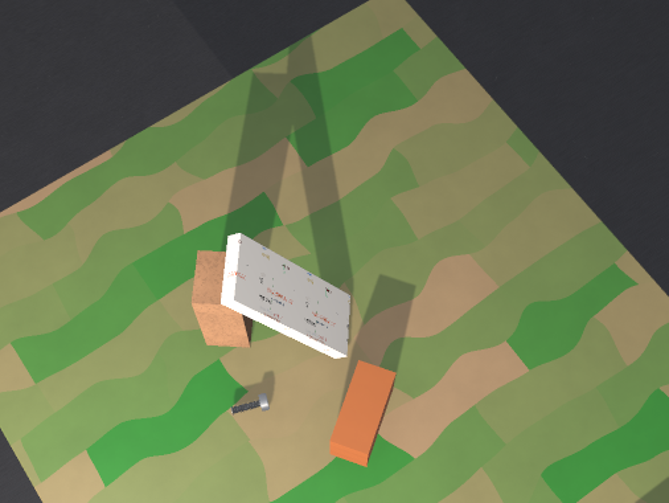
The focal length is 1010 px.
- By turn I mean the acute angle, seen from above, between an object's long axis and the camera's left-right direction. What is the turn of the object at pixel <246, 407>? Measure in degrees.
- Around 15 degrees.
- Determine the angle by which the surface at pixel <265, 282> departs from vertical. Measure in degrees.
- Around 36 degrees.
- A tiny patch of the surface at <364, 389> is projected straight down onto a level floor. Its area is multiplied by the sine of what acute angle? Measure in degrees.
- Around 90 degrees.
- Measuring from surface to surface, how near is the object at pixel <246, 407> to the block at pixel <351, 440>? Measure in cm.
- Around 8 centimeters.
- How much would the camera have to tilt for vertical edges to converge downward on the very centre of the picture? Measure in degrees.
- Around 24 degrees.
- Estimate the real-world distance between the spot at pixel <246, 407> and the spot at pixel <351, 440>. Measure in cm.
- Around 13 centimeters.
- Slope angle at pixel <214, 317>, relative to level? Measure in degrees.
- Around 90 degrees.
